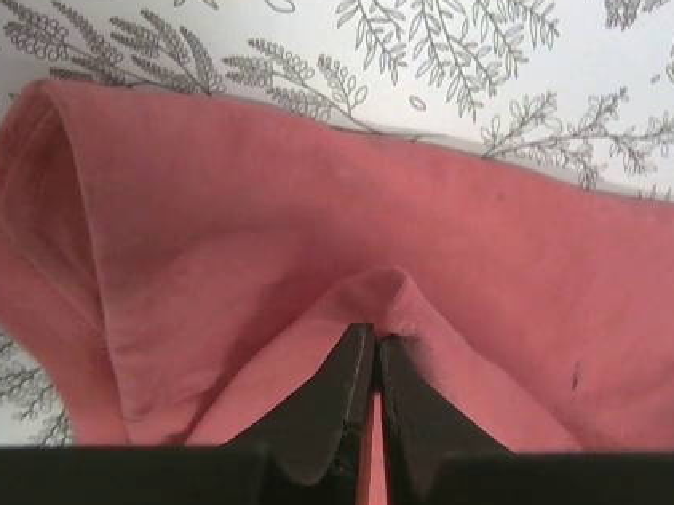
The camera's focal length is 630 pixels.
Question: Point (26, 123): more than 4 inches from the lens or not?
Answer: Yes

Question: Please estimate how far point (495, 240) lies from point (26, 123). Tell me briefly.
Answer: The 3D distance between point (495, 240) and point (26, 123) comes to 5.2 inches.

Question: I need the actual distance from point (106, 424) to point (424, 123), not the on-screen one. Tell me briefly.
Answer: Point (106, 424) and point (424, 123) sit about 5.1 inches from each other.

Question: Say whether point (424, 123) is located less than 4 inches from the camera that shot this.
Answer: No

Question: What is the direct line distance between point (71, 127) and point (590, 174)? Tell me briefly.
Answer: As the crow flies, point (71, 127) to point (590, 174) is 6.2 inches.

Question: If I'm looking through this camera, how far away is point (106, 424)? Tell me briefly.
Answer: The estimated depth of point (106, 424) from the camera is 7.4 inches.

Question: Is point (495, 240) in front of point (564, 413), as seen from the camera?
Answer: Yes

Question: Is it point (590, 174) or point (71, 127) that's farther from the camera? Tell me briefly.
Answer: Measured from the camera, the farther of point (590, 174) and point (71, 127) is point (590, 174).

